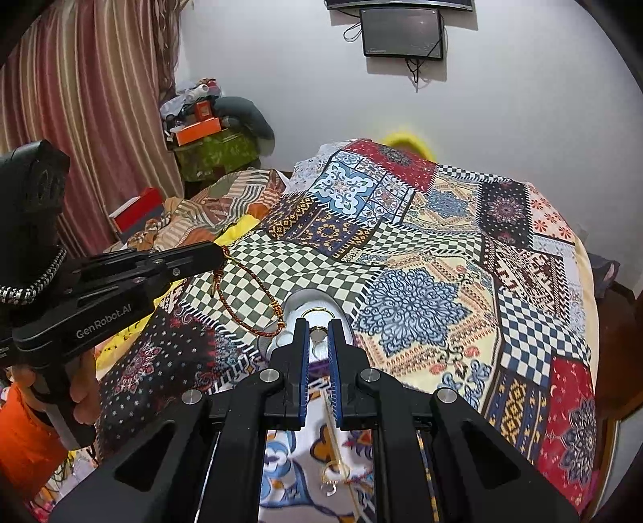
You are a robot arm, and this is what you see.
Query: Tell me the distance between the spot near x=299, y=303 and the patchwork bedspread near x=422, y=282. Answer in cm. Tell me briefly.
Result: My estimate is 15.8 centimeters.
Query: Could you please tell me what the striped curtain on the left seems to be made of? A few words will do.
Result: Woven fabric
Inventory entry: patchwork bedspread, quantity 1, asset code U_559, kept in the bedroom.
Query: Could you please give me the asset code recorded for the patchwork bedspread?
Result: The asset code for the patchwork bedspread is U_559.
Query: Work out which of the point at x=286, y=440 and the spot near x=299, y=303 is closer to the camera. Tell me briefly.
Result: The point at x=286, y=440 is closer to the camera.
Query: how far away is the patchwork bedspread near x=422, y=282 from the camera in this shot
Answer in cm. Tell me briefly.
Result: About 29.9 centimeters from the camera.
Query: How far is the point at x=342, y=83 from where the picture was taken in cm? Tell me briefly.
Result: 109.8 centimeters.
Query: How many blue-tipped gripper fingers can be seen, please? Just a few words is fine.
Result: Two fingers
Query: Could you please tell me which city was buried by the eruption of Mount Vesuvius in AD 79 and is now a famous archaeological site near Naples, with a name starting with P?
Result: The city was Pompeii.
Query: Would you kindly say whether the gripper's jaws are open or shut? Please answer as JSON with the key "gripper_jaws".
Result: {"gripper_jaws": "open"}
